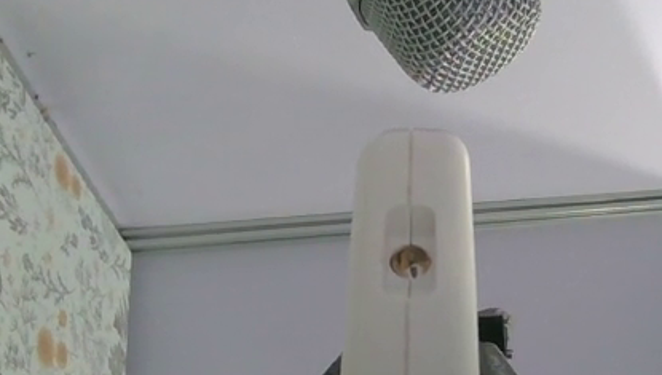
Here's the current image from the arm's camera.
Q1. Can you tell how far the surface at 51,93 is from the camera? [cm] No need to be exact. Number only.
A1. 81

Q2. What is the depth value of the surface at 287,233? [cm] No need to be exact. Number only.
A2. 106

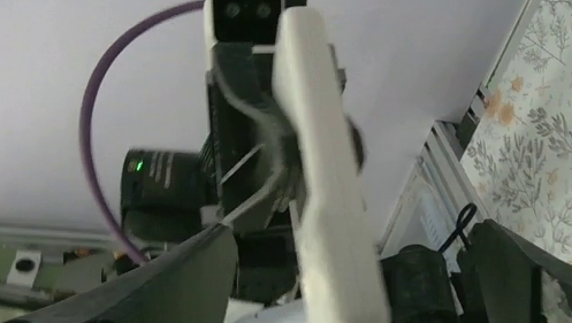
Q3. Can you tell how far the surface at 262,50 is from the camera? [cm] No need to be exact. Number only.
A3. 30

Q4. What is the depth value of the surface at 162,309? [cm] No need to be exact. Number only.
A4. 10

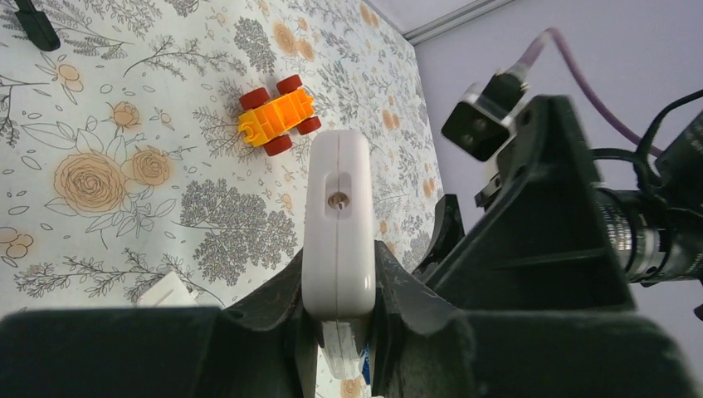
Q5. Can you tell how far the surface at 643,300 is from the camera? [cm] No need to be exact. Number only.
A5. 65

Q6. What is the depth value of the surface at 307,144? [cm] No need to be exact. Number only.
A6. 42

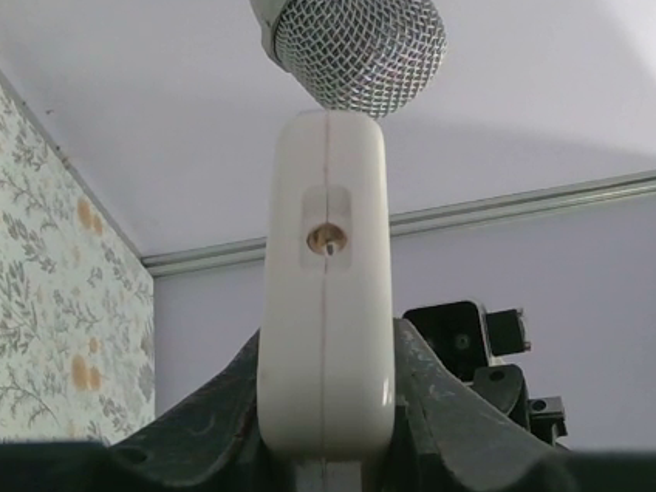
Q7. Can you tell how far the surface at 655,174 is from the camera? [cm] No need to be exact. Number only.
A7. 104

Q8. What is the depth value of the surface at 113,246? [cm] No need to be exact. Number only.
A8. 91

